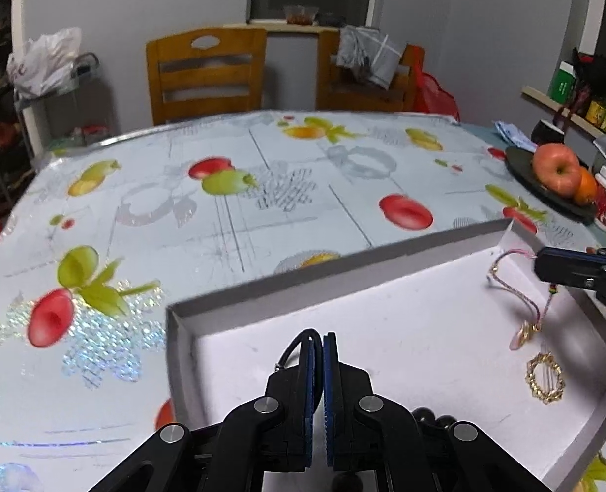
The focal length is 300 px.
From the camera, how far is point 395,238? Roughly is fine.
26 cm
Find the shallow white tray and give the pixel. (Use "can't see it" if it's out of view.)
345,275
